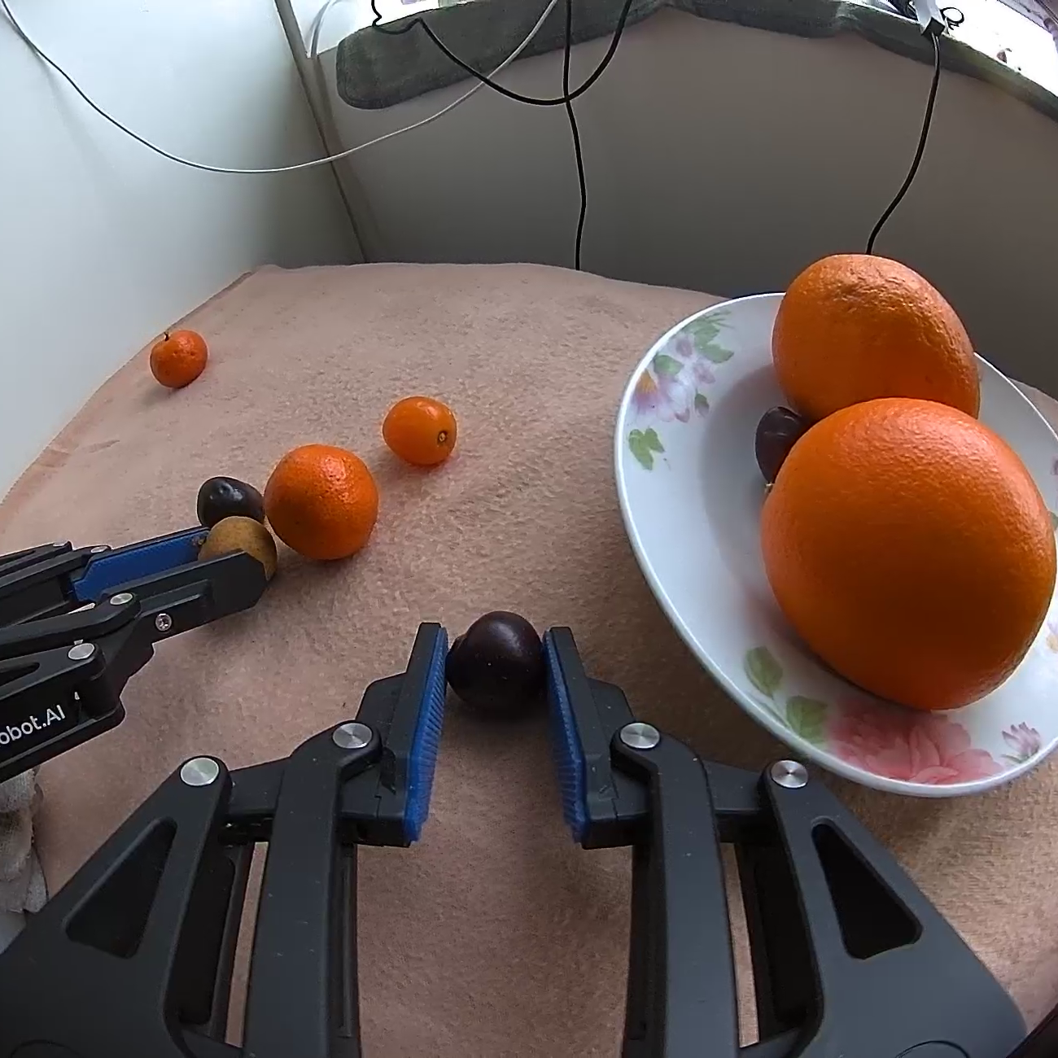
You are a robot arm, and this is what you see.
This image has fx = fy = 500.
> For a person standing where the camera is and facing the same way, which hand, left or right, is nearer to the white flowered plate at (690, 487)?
Right
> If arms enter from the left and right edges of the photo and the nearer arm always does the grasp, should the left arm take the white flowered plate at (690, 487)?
No
